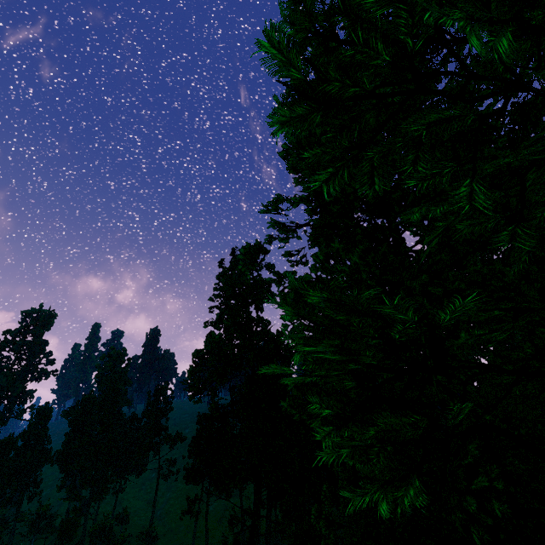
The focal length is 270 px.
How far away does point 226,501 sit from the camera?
226 ft

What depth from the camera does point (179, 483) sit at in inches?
3095

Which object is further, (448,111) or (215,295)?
(215,295)

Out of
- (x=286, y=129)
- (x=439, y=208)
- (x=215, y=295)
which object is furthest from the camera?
(x=215, y=295)

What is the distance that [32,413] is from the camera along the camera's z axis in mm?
69250

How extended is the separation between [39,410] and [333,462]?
286 feet

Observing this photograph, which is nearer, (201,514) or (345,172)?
(345,172)

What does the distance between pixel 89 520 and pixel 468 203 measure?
10083 centimetres

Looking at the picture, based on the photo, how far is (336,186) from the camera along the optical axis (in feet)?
7.13

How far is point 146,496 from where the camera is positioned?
75.6 metres

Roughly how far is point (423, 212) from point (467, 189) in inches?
62.1

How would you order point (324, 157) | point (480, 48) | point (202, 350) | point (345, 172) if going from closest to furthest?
point (480, 48) → point (345, 172) → point (324, 157) → point (202, 350)

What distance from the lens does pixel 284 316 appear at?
324 centimetres

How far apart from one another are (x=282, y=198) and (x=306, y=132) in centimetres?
1163

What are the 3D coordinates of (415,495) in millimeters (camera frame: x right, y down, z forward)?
(1150, 1796, 2197)

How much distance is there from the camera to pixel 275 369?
300 centimetres

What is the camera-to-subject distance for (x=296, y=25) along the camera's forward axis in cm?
265

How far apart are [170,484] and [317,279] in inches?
3905

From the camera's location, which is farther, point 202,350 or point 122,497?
point 122,497

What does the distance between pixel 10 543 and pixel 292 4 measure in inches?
3832

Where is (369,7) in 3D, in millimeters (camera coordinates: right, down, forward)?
(751, -2061, 2117)

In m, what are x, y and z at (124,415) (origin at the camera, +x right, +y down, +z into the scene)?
(-41.07, 39.65, 75.75)

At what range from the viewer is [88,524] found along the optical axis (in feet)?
215
